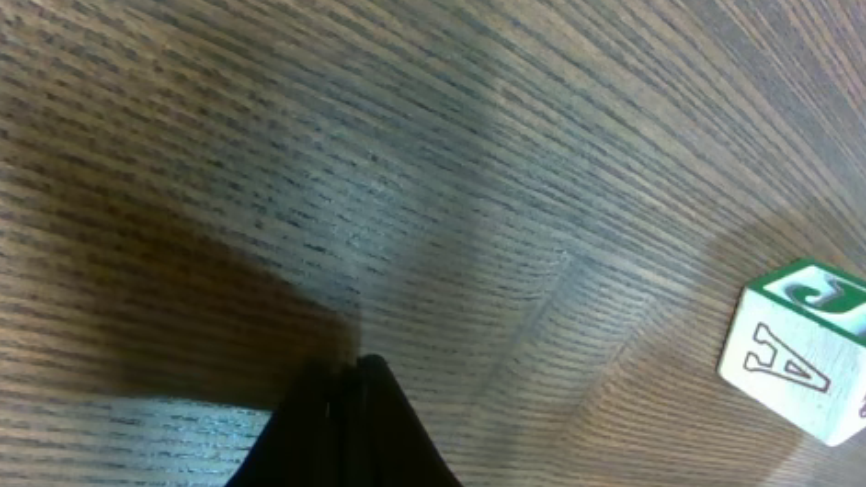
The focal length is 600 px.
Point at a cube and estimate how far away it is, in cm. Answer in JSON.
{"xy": [828, 337], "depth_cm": 14.0}
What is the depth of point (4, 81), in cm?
6.1
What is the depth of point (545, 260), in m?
0.114
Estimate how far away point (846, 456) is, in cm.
27.6
